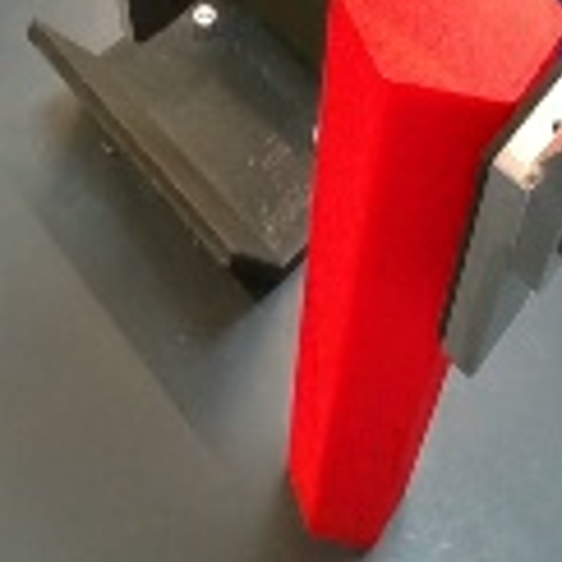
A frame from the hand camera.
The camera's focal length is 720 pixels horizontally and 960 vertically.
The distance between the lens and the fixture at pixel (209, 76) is 32 centimeters.
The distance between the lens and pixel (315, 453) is 20 centimeters.
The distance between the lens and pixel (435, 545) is 24 centimeters.
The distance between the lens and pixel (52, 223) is 29 centimeters.
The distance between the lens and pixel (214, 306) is 27 centimeters.
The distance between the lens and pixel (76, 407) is 25 centimeters.
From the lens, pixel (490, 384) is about 26 centimeters away.
